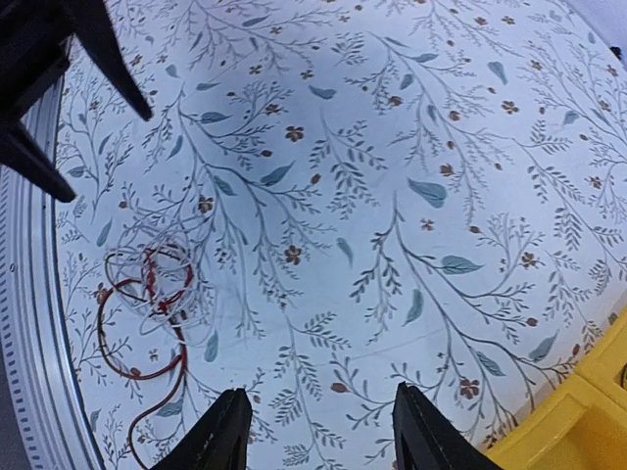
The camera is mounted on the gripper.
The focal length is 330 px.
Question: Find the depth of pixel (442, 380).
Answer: I'd estimate 207 mm.

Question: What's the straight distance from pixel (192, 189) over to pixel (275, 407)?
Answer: Roughly 189 mm in a straight line.

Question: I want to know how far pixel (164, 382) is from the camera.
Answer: Roughly 231 mm from the viewpoint.

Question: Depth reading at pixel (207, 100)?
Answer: Somewhere near 300 mm.

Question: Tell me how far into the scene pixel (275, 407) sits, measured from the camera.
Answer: That's 217 mm.

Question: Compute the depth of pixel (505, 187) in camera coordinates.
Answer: 238 mm from the camera.

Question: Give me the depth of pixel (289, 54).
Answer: I'd estimate 303 mm.

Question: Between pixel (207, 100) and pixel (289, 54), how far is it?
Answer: My estimate is 94 mm.

